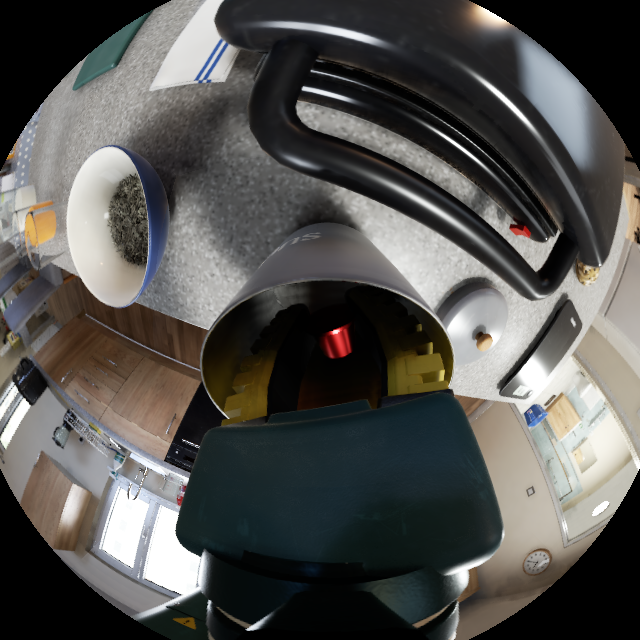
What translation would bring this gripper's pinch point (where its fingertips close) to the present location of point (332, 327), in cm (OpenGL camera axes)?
(0.0, -0.6, 1.8)

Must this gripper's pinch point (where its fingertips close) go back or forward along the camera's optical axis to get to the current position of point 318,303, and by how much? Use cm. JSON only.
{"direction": "forward", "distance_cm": 6.4}

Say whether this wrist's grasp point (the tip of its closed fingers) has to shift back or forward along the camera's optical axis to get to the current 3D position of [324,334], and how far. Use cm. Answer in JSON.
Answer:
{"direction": "back", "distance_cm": 2.0}

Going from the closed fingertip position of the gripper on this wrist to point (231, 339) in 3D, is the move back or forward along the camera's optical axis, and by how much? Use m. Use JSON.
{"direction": "back", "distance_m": 0.033}

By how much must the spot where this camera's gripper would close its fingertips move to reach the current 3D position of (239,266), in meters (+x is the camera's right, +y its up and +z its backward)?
(-0.084, 0.049, -0.049)

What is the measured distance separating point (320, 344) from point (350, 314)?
1.06 inches

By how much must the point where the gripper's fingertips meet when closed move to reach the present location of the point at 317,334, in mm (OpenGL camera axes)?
(-9, -10, 18)

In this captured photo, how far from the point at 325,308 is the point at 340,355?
0.115ft

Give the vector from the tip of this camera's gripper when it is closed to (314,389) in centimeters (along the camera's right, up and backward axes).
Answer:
(-1.1, -5.3, -0.9)

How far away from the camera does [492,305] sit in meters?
0.176

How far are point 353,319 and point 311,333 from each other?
0.026 meters

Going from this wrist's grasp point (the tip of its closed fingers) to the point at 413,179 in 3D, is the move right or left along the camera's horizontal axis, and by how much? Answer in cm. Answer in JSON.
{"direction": "right", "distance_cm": 3.1}

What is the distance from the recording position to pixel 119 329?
4.634ft

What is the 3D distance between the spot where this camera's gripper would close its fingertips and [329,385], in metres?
0.053

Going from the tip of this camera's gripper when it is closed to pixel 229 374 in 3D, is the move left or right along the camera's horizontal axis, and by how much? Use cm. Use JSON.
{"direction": "left", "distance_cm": 5.5}

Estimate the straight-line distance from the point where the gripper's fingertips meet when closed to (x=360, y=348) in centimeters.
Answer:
5.2

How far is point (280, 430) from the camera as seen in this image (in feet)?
0.164

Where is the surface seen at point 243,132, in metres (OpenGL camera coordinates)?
(-0.065, 0.158, -0.121)

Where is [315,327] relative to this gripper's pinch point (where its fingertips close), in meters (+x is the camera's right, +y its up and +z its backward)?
(-0.010, -0.006, 0.011)

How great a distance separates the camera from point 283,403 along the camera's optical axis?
8.8cm
